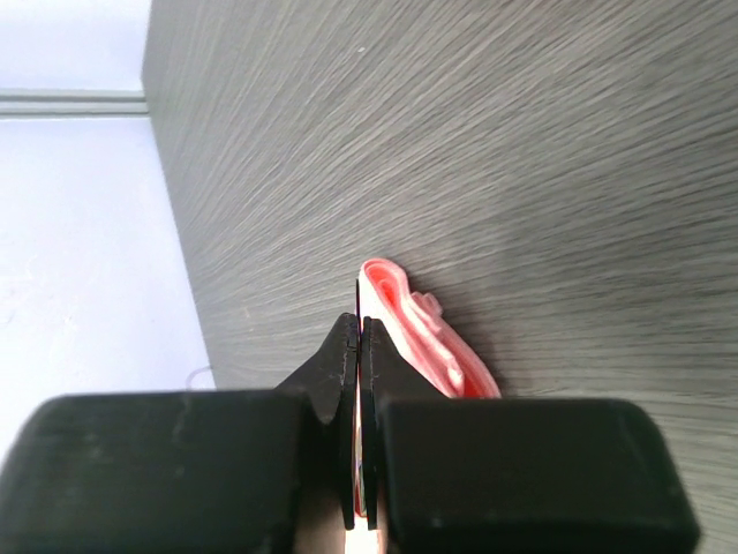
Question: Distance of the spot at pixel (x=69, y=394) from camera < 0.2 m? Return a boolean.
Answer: False

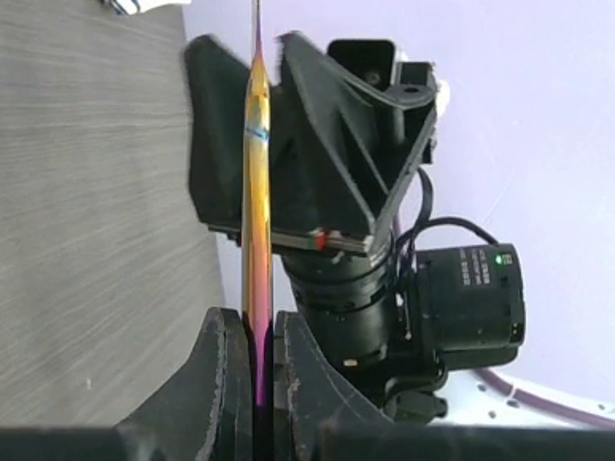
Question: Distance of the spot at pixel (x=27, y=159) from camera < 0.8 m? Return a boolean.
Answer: True

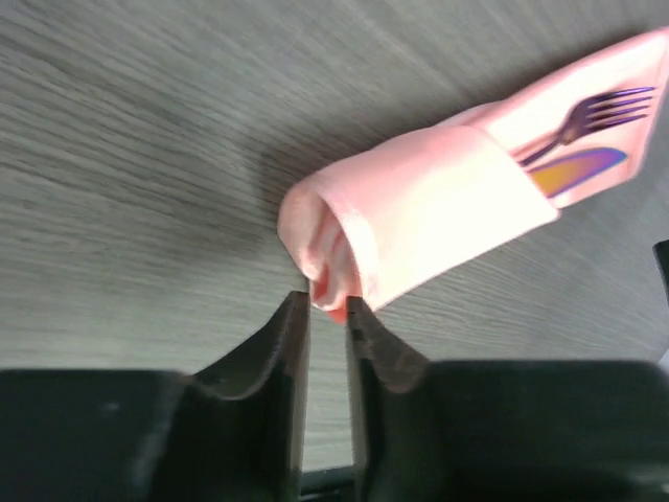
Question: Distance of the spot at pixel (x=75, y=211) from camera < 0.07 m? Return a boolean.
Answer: False

